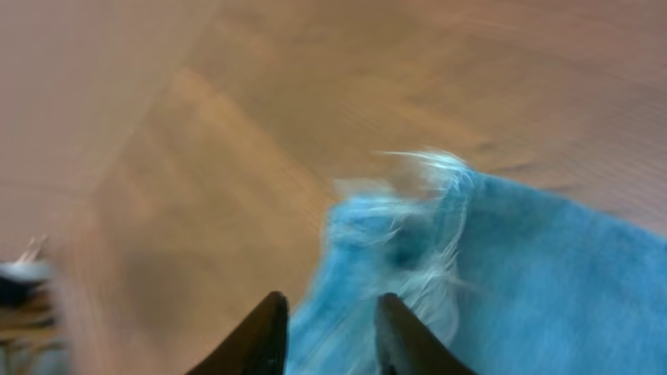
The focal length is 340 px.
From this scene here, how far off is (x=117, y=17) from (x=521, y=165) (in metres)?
0.555

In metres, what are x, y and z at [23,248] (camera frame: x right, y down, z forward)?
(-0.552, 0.112, 0.603)

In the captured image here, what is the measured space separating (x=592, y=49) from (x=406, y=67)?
14.7 centimetres

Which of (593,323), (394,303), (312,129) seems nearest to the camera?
(394,303)

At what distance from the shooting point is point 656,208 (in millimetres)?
211

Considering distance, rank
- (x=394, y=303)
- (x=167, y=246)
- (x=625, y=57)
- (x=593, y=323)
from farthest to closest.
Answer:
(x=167, y=246)
(x=625, y=57)
(x=593, y=323)
(x=394, y=303)

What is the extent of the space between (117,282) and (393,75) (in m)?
0.459

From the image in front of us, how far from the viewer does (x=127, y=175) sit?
1.767 ft

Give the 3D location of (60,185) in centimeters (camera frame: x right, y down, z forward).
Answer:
(-46.4, 0.0, 57.7)

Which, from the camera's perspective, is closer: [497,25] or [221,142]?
[497,25]

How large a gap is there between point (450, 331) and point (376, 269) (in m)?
0.072

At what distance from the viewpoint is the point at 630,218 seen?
0.216 metres

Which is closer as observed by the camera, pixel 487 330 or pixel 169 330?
pixel 487 330

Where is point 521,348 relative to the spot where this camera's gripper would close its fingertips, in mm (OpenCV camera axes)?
(128, 74, 130)

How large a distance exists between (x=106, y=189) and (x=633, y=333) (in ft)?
2.188

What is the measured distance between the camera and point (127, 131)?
1.905 ft

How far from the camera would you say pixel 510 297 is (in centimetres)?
23.6

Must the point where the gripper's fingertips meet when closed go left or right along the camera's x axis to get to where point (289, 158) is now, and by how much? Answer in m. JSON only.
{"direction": "left", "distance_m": 0.045}

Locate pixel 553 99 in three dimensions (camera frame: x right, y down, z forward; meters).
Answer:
(0.172, -0.067, 0.258)

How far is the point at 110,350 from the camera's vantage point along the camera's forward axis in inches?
17.22

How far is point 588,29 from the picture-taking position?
260 millimetres

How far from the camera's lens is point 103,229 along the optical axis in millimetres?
529

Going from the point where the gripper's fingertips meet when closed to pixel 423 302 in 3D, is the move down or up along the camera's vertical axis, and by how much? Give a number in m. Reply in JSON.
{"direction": "down", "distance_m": 0.056}

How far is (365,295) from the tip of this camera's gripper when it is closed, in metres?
0.197

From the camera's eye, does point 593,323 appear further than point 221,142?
No

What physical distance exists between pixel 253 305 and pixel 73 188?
46.4 cm

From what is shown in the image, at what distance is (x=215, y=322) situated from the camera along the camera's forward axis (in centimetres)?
36.2
